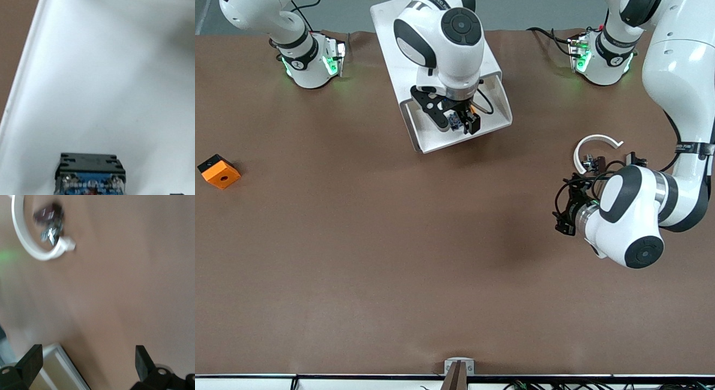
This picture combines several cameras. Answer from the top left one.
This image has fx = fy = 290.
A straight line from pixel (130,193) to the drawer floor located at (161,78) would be 2.9 in long.
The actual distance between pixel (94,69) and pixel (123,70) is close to 0.7 in.
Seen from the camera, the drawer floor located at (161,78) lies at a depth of 6.7 in.
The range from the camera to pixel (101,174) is 5.8 in.
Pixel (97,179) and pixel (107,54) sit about 2.7 in from each other.
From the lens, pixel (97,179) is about 5.8 in away.
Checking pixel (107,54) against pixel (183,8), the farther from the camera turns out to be pixel (107,54).
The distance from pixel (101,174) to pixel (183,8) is 3.6 in.
